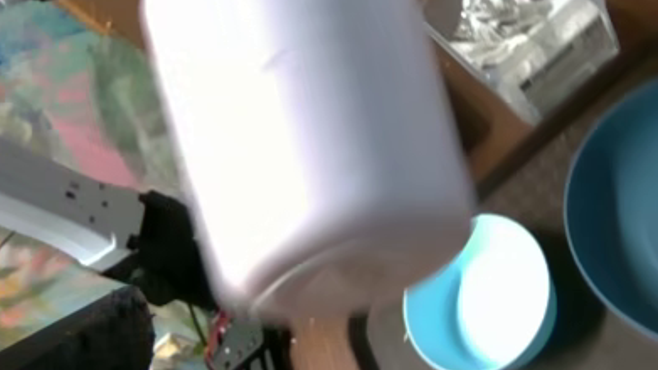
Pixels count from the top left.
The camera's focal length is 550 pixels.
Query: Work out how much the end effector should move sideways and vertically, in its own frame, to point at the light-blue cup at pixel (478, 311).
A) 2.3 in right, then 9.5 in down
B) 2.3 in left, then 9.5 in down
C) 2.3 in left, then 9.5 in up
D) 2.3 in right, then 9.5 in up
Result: A) 2.3 in right, then 9.5 in down
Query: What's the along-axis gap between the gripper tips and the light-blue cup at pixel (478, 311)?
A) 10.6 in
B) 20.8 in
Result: A) 10.6 in
